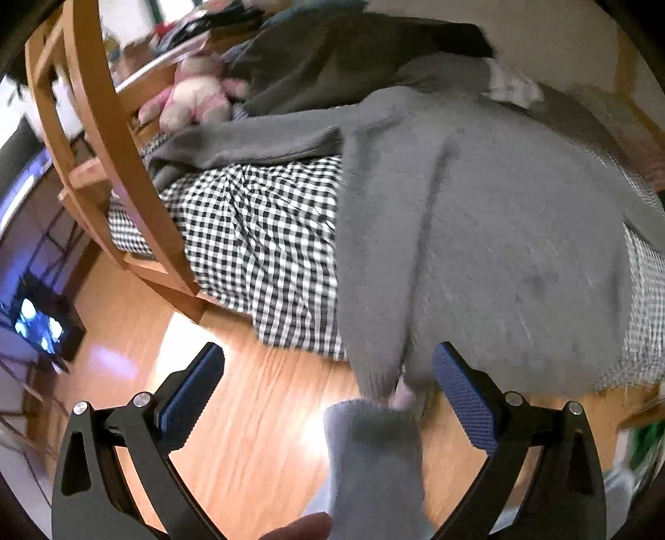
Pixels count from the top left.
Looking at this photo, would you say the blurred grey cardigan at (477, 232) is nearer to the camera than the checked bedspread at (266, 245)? yes
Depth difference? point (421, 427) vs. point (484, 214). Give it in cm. ~27.8 centimetres
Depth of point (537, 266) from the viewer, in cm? ~21.8 centimetres
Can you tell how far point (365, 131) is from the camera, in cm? ~30.5 centimetres
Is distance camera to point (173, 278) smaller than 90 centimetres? yes
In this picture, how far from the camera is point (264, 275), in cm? ~30.0 centimetres
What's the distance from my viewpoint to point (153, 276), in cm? ~45.8 centimetres
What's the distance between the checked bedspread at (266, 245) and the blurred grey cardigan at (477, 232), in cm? ~24.0 centimetres
